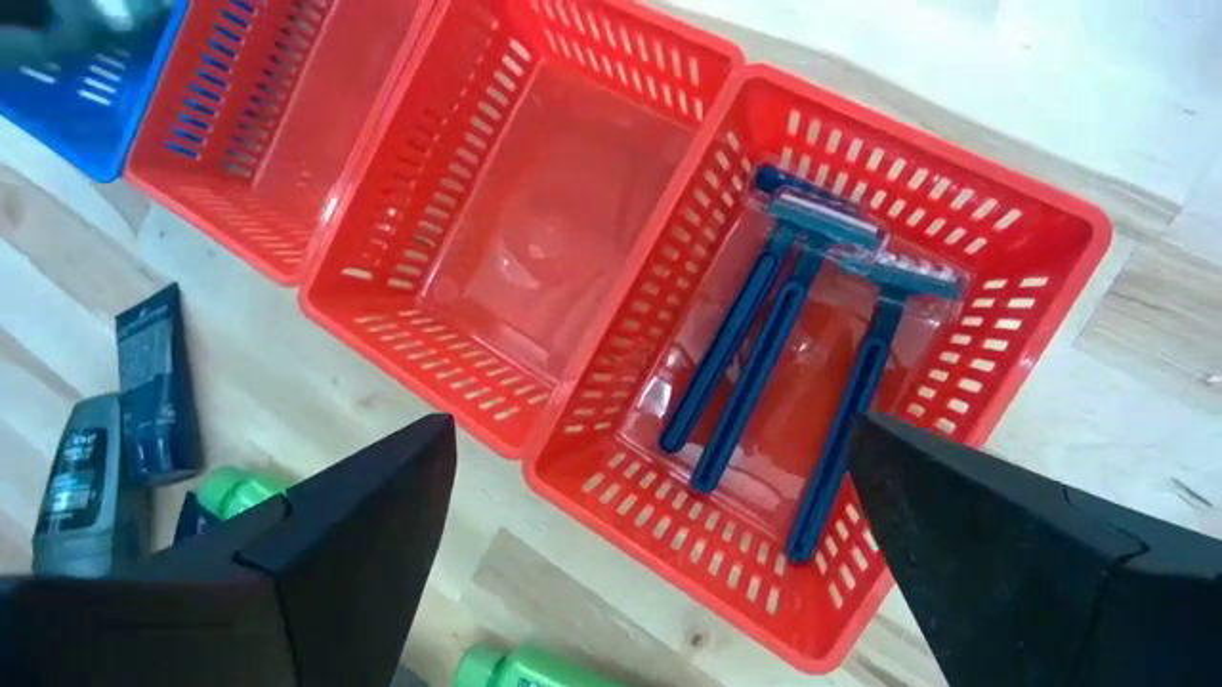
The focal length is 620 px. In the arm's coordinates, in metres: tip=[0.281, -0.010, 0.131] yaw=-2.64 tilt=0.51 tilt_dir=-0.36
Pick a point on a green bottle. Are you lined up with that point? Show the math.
Green bottle: at (235, 487)
Going straight down, the gripper lands at: (759, 403)
Error right in the picture ≈ -0.240 m
Error up in the picture ≈ -0.045 m
Picture right, in the arm's axes = (cos(yaw), sin(yaw)) = (cos(-2.64), sin(-2.64)) = (-0.877, -0.481)
Picture up, in the arm's axes = (-sin(yaw), cos(yaw)) = (0.481, -0.877)
Move = error right × picture right + error up × picture up = -0.240 × (-0.877, -0.481) + (-0.045) × (0.481, -0.877) = (0.189, 0.155) m
New position = tip + move = (0.281, -0.010) + (0.189, 0.155) = (0.470, 0.145) m
Length of the move = √(0.189² + 0.155²) = 0.244 m
Lined up (within 0.02 m)? 0.244 ≥ 0.02, so no
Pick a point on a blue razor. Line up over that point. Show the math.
Blue razor: at (905, 275)
Going straight down, the gripper lands at: (759, 403)
Error right in the picture ≈ 0.051 m
Error up in the picture ≈ 0.045 m
Picture right, in the arm's axes = (cos(yaw), sin(yaw)) = (cos(-2.64), sin(-2.64)) = (-0.877, -0.481)
Picture up, in the arm's axes = (-sin(yaw), cos(yaw)) = (0.481, -0.877)
Move = error right × picture right + error up × picture up = 0.051 × (-0.877, -0.481) + 0.045 × (0.481, -0.877) = (-0.023, -0.064) m
New position = tip + move = (0.281, -0.010) + (-0.023, -0.064) = (0.258, -0.074) m
Length of the move = √((-0.023)² + (-0.064)²) = 0.068 m
Lined up already (within 0.02 m)? 0.068 ≥ 0.02, so no
